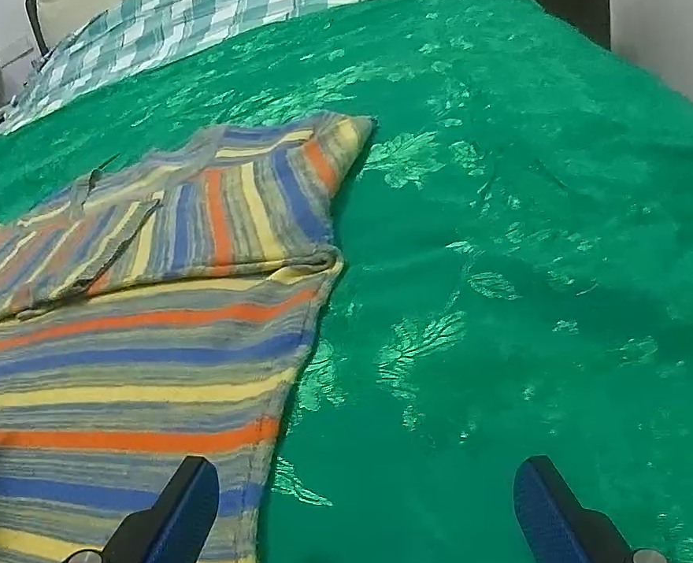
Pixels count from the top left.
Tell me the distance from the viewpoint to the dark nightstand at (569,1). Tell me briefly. 1282 mm from the camera.
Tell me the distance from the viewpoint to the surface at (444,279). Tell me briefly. 221 mm from the camera.
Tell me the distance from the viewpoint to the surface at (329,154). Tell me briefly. 326 mm from the camera.
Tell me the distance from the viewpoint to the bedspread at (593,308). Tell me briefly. 184 mm from the camera.
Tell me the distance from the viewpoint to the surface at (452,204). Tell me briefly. 264 mm from the camera.
